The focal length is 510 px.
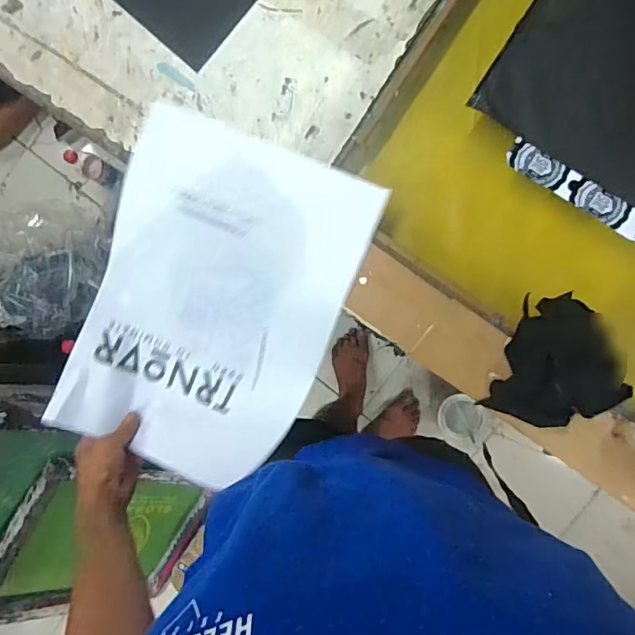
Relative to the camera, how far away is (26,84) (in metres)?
0.610

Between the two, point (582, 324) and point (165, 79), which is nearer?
point (582, 324)

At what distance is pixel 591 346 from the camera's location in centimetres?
52.2

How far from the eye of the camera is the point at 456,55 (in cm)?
59.8

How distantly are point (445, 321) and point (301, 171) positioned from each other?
0.772ft

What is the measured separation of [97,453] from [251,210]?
0.338 m

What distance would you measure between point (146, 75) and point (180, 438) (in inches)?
17.23

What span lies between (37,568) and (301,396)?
881 mm

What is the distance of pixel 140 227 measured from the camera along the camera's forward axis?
0.620 metres

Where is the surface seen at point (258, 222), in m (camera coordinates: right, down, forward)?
(-0.068, -0.109, 0.590)

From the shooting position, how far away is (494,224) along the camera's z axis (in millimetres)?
613

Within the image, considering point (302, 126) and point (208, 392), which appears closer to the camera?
point (302, 126)

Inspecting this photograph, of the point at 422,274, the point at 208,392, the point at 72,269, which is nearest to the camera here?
the point at 422,274

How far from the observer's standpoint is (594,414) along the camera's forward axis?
1.803 feet

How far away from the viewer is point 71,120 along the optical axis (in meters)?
0.615

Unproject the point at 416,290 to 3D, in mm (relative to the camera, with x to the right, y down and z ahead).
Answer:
(111, -31, 574)

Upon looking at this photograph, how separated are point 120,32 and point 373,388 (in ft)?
3.252

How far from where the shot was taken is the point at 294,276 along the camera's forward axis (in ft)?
1.943

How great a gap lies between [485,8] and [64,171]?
1.214 meters

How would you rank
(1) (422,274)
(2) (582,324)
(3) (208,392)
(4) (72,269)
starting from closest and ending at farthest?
(2) (582,324) < (1) (422,274) < (3) (208,392) < (4) (72,269)

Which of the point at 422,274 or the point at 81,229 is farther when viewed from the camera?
the point at 81,229

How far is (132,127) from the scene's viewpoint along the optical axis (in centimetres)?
60.0

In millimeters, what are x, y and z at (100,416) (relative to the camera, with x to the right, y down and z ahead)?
(-273, 125, 643)
